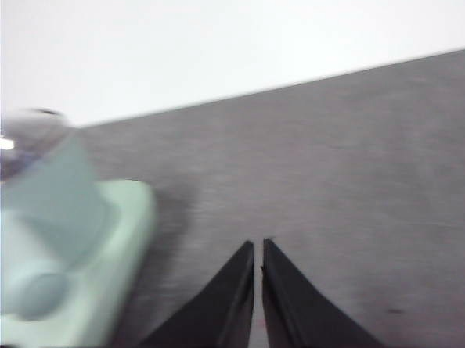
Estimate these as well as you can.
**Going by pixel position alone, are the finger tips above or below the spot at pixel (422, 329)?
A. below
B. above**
B

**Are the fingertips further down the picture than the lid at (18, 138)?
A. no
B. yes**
B

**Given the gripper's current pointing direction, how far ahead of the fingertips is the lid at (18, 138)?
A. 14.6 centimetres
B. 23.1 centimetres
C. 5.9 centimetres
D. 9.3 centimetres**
A

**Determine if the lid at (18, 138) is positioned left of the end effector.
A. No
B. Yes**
B

